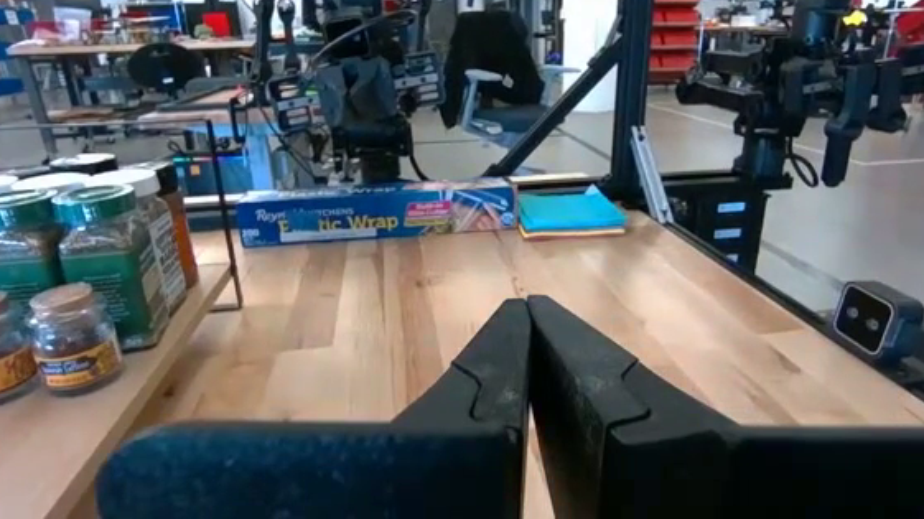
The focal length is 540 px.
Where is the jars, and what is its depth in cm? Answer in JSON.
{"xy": [48, 282], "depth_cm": 32.8}
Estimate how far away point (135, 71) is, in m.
3.407
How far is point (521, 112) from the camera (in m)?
3.137
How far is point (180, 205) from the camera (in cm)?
44.0
